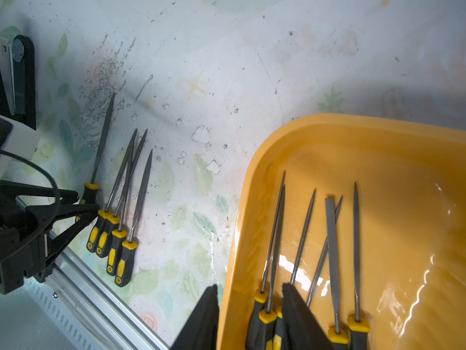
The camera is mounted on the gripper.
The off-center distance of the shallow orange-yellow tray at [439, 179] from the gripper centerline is 15.0 cm to the right.
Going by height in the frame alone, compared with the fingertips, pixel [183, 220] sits higher.
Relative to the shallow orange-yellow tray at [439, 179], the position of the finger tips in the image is lower.
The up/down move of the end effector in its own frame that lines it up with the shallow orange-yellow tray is 2.1 cm up.
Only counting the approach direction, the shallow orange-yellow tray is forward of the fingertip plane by 7.6 cm.
